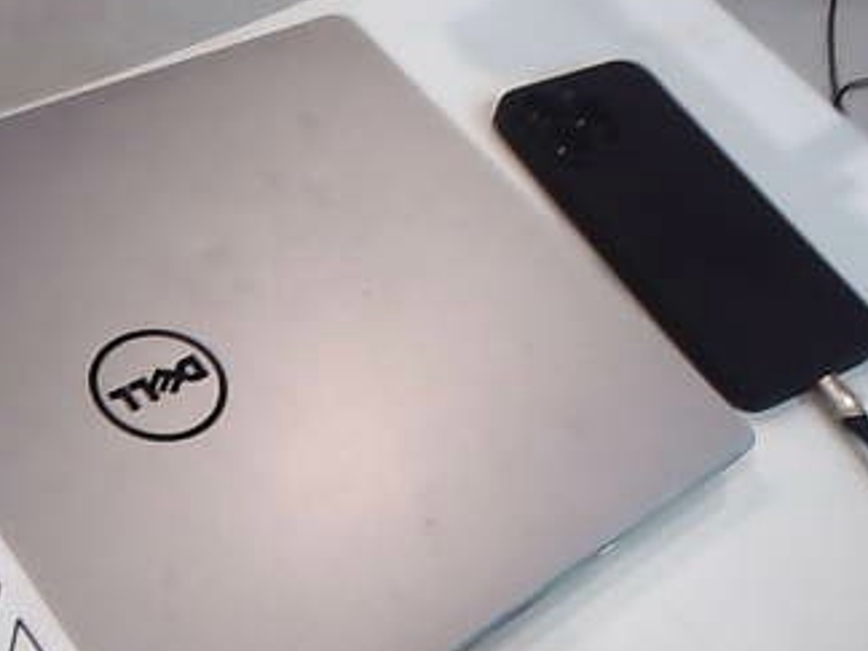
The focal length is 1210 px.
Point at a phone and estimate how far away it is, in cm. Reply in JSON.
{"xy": [743, 296], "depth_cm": 44.9}
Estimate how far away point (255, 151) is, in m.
0.42
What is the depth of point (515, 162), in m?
0.48
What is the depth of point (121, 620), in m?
0.31
